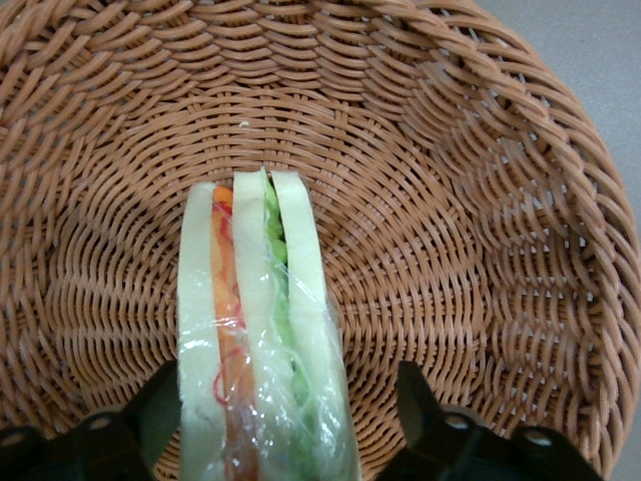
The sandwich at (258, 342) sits 118 mm from the camera.
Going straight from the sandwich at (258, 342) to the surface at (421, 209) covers 95 mm.
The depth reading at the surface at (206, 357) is 117 mm.
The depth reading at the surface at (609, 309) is 134 mm.
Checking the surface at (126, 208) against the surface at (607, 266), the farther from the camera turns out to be the surface at (126, 208).
